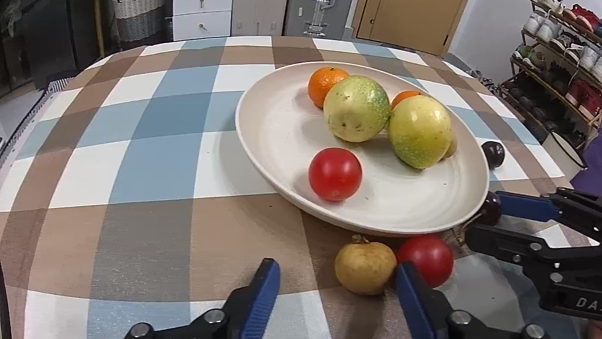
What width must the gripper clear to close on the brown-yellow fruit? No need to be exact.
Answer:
1 inch.
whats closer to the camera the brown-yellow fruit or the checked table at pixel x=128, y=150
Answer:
The brown-yellow fruit.
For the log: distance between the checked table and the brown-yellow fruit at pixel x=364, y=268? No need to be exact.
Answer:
8 inches.
